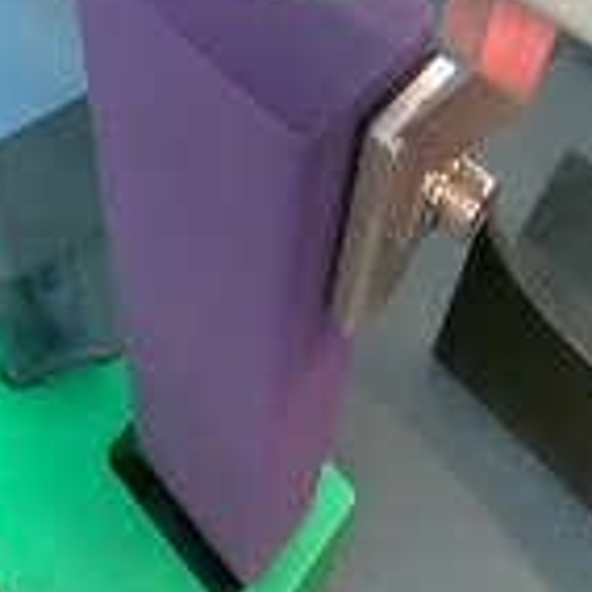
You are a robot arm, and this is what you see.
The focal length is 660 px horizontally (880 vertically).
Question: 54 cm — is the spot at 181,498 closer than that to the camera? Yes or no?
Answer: Yes.

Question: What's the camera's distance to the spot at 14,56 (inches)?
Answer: Roughly 6.9 in.

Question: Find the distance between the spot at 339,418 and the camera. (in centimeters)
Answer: Roughly 30.6 cm.

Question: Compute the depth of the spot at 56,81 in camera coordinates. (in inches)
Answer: Roughly 6.7 in.

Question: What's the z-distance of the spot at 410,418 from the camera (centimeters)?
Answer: Roughly 31.0 cm.

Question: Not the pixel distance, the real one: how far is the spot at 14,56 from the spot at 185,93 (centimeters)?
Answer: Roughly 8.7 cm.

